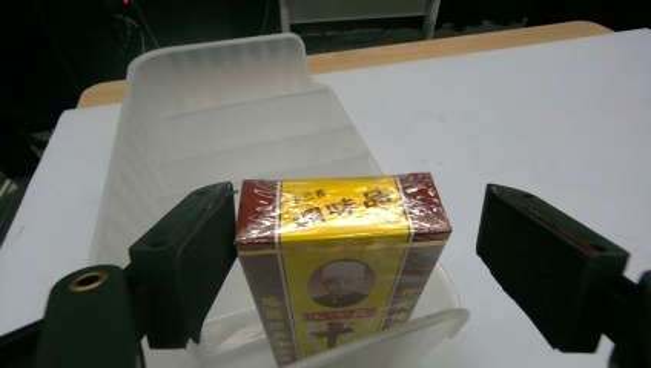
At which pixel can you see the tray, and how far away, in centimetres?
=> 215,115, 24.2 cm
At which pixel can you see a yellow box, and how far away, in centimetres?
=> 341,261, 10.6 cm
